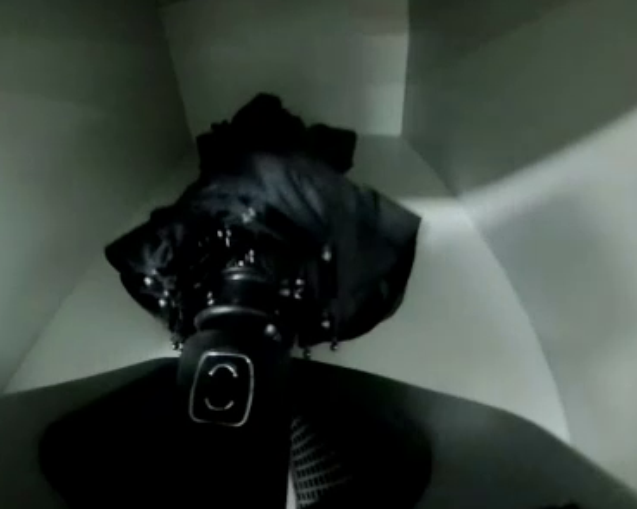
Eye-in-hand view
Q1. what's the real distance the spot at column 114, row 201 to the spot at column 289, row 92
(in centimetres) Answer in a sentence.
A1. The vector from the spot at column 114, row 201 to the spot at column 289, row 92 has a length of 23.6 centimetres.

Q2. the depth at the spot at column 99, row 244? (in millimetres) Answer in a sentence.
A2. The depth of the spot at column 99, row 244 is 150 millimetres.

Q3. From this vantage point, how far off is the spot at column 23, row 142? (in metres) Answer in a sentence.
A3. In camera coordinates, the spot at column 23, row 142 has a depth of 0.076 metres.

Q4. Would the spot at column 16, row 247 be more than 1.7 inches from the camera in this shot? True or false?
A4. True

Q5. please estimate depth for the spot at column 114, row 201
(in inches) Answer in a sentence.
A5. Along the camera's viewing axis, the spot at column 114, row 201 is 6.5 inches out.

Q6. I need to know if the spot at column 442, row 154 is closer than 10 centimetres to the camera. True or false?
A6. False

